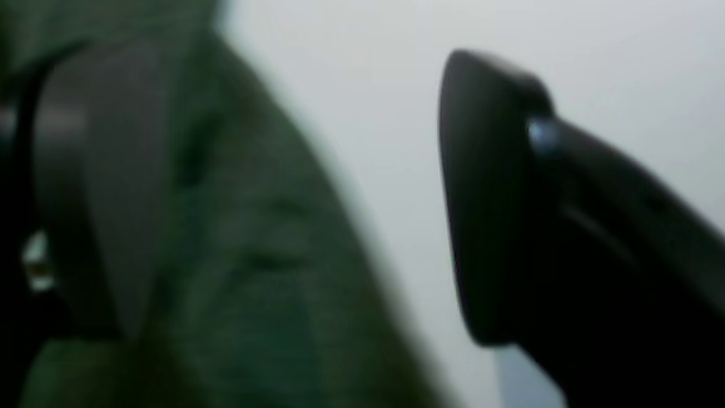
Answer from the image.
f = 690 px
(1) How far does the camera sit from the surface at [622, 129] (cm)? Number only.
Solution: 16.2
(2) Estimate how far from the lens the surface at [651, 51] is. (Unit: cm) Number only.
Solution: 16.0
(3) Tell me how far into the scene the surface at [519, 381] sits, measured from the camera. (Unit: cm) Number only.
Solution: 16.8
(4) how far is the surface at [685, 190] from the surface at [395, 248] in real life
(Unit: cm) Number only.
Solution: 6.6
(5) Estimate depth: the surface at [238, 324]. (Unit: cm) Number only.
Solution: 17.0
